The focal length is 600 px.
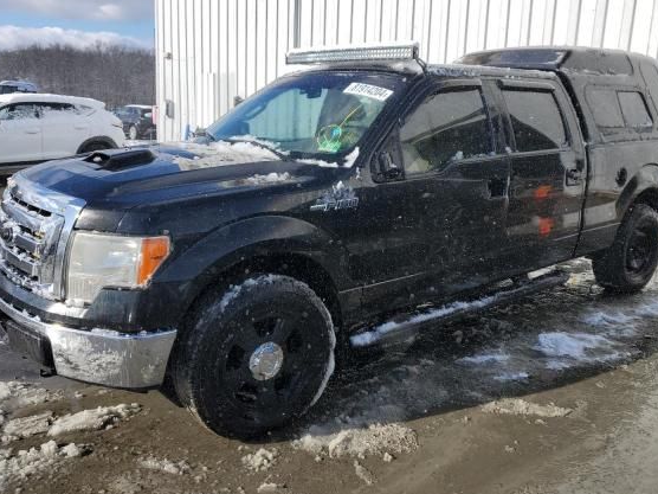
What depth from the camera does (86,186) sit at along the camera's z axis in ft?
9.04

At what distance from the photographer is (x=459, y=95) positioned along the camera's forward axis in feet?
12.1

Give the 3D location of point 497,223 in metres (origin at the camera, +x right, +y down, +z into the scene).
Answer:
(1.08, -0.15, 3.85)

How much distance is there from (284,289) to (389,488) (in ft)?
3.29

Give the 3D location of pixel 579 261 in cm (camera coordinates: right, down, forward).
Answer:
(278, 16, 667)

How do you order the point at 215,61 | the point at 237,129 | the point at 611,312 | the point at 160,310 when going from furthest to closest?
the point at 215,61
the point at 611,312
the point at 237,129
the point at 160,310

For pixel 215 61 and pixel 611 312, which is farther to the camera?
pixel 215 61

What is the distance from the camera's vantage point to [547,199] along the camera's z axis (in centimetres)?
416

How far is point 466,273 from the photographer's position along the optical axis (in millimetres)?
3795

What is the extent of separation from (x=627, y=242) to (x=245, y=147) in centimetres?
344

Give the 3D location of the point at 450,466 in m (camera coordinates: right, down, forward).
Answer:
(0.57, 1.02, 2.81)

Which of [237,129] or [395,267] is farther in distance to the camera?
[237,129]

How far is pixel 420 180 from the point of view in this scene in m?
3.39

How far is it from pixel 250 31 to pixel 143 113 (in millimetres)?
13989

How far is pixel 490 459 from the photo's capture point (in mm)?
2869

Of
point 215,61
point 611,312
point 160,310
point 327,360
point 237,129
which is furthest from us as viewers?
point 215,61

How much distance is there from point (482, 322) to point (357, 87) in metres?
2.11

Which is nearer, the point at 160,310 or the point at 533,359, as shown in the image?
the point at 160,310

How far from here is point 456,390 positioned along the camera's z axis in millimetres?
3531

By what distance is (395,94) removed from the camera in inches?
134

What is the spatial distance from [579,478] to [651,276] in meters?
3.41

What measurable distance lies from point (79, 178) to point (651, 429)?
3186mm

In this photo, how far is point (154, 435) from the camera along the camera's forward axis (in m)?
2.99
